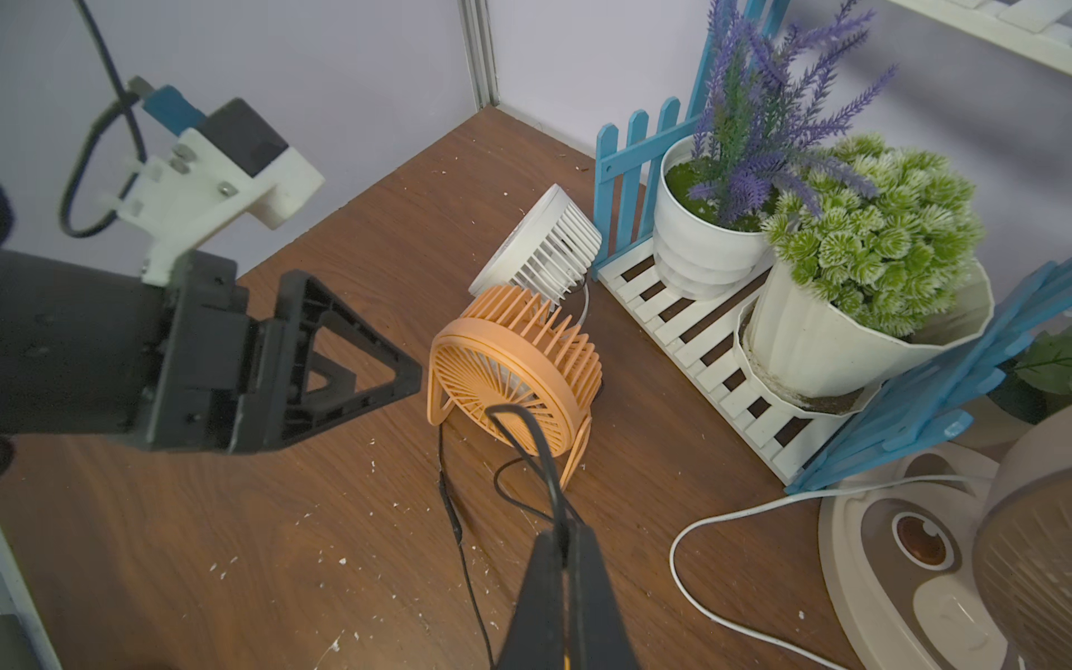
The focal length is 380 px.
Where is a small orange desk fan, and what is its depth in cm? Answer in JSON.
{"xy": [508, 352], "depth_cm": 23.8}
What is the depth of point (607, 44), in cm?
46.0
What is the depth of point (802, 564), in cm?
30.8
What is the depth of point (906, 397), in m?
0.266
